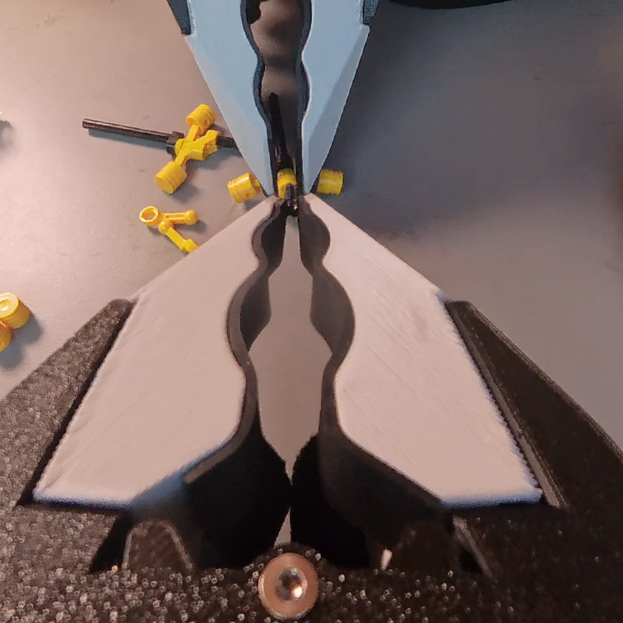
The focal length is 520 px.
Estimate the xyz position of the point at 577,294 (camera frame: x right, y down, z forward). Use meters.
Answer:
(0.098, -0.008, 0.193)

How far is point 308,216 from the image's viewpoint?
124 mm

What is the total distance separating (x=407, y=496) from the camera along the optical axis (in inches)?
2.71

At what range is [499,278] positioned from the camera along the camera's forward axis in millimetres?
196

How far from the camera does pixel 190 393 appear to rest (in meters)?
0.08

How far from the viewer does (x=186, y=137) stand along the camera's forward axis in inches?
8.63

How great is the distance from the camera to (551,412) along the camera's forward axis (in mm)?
78

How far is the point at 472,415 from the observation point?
78 mm

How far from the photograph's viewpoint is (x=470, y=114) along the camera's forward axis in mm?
233

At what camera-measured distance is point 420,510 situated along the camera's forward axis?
0.224 ft

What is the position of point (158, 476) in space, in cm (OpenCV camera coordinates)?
(-2.0, 2.1, 6.8)
